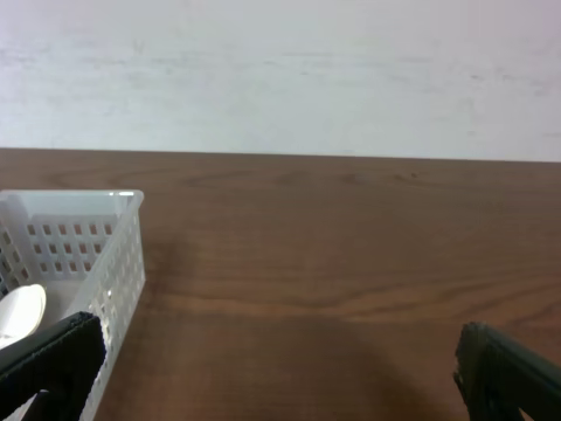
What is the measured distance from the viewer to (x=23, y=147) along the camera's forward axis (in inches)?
24.31

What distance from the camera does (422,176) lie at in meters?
0.567

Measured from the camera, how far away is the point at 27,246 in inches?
13.01

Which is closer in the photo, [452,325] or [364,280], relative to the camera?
[452,325]

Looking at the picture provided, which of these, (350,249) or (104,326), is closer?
(104,326)

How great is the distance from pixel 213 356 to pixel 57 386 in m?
0.220

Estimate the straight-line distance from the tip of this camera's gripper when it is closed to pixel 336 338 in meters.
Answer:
0.227

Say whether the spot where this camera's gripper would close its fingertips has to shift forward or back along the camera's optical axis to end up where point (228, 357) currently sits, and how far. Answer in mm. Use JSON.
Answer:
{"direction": "forward", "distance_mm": 194}

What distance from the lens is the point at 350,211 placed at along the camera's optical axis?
47.7 centimetres

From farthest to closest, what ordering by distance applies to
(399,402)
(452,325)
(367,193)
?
(367,193), (452,325), (399,402)

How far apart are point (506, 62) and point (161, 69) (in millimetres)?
496

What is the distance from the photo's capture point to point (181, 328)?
0.312m

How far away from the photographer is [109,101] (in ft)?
1.879

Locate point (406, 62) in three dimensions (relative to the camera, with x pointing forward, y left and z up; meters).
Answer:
(0.540, -0.179, 0.211)

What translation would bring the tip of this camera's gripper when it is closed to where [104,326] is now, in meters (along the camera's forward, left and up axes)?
(0.165, 0.121, -0.046)

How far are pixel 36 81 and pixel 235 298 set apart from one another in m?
0.475

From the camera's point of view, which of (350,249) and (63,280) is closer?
(63,280)

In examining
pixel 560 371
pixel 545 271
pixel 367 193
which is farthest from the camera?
pixel 367 193

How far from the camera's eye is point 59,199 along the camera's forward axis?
1.024 ft

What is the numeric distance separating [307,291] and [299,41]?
35.7cm

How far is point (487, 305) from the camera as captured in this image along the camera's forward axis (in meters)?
0.341

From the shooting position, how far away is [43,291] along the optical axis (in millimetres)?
312

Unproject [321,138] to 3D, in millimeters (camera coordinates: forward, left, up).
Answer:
(605, -66, 115)

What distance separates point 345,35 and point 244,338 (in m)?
0.424

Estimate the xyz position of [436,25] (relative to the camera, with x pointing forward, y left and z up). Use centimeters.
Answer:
(51.4, -21.3, 25.3)

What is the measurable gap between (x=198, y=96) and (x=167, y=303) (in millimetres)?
346

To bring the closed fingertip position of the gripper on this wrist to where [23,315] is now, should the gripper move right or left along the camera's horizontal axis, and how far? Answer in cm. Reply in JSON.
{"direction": "left", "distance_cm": 19.8}
